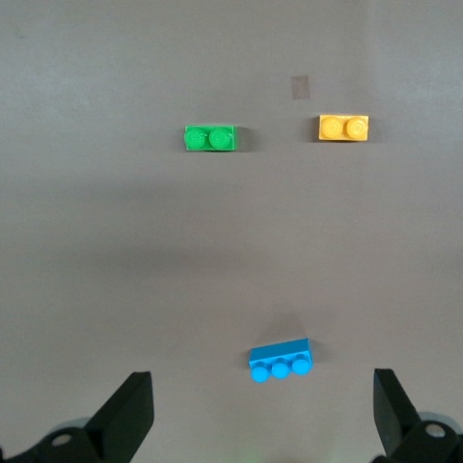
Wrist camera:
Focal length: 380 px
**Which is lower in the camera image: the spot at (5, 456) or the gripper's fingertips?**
The spot at (5, 456).

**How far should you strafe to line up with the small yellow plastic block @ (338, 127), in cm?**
Right 7.3 cm.

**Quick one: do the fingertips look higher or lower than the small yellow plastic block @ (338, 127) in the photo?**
Lower.

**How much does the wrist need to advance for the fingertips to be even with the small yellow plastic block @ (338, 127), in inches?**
13.1 in.

